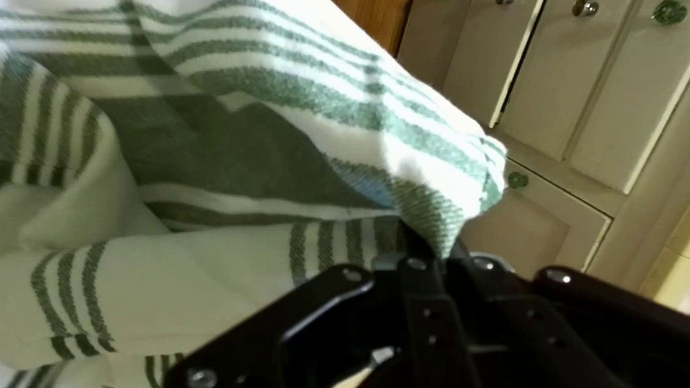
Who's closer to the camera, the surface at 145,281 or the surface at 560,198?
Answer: surface at 145,281
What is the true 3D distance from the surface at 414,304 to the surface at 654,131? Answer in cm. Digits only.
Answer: 66.5
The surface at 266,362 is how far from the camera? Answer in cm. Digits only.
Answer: 8.9
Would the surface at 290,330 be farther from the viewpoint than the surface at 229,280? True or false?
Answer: false
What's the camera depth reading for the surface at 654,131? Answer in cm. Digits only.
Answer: 62.1
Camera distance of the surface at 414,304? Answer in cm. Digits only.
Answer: 10.1
